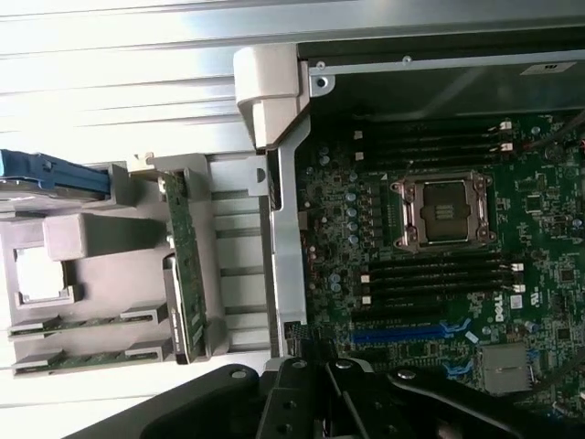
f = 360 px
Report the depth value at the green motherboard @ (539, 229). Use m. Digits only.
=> 0.36
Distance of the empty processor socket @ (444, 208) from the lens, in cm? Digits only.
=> 35
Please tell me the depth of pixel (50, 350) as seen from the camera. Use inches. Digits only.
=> 14
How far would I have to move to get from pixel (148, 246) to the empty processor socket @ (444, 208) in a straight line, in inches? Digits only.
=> 11
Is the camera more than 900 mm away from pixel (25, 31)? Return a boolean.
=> False
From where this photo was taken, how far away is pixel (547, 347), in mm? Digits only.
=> 355
